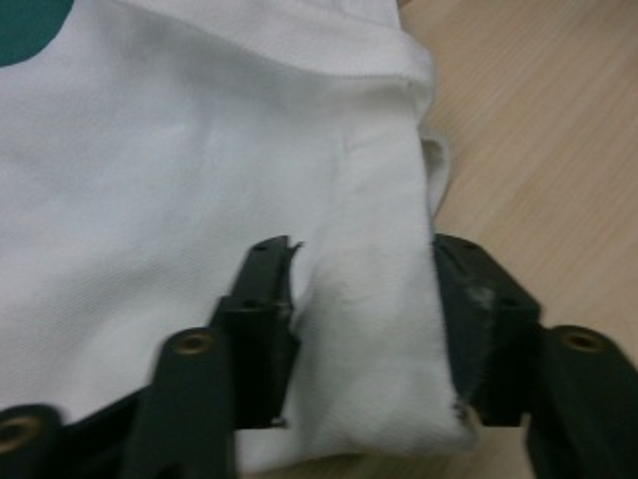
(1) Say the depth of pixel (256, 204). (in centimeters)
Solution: 17 centimeters
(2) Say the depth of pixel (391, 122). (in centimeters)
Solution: 15 centimeters
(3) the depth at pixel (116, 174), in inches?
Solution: 7 inches
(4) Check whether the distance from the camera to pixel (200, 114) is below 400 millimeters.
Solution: Yes
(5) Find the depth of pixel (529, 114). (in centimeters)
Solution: 17 centimeters
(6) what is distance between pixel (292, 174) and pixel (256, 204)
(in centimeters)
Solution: 2 centimeters
